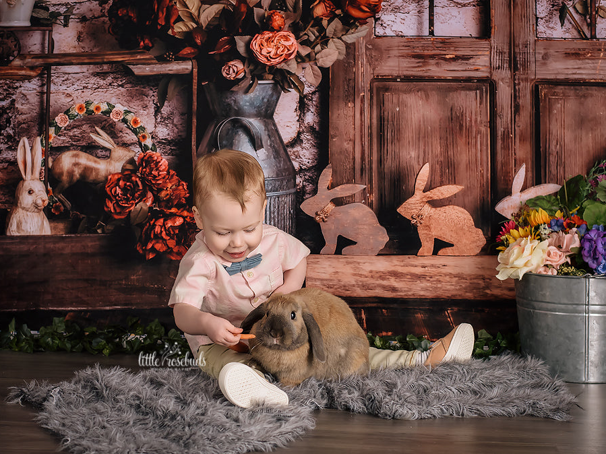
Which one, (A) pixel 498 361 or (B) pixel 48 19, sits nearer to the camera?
(A) pixel 498 361

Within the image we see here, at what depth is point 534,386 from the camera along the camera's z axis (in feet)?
5.88

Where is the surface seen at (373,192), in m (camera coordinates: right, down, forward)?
(0.31, -0.15, 2.50)

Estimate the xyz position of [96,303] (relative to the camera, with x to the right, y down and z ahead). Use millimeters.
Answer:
(-943, 350, 2556)

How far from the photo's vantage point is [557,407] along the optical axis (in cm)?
161

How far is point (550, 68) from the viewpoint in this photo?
245cm

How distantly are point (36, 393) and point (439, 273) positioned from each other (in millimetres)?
1652

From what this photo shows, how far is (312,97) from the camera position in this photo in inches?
99.3

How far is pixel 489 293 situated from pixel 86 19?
222 centimetres

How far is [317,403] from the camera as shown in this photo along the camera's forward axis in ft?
5.34

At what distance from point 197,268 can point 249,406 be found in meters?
0.53

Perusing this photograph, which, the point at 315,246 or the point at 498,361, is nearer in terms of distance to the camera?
the point at 498,361

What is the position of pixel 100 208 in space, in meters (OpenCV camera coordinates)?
(-0.93, -0.09, 2.57)

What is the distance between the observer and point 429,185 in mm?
2494

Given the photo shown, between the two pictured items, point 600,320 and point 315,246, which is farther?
point 315,246

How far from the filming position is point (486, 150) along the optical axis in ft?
8.15

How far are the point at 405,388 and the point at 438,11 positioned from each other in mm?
1705

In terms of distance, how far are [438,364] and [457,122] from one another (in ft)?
3.65

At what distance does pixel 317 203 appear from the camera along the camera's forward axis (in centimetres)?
251

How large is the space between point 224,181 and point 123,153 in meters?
1.01

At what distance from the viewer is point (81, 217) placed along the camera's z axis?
8.46 ft
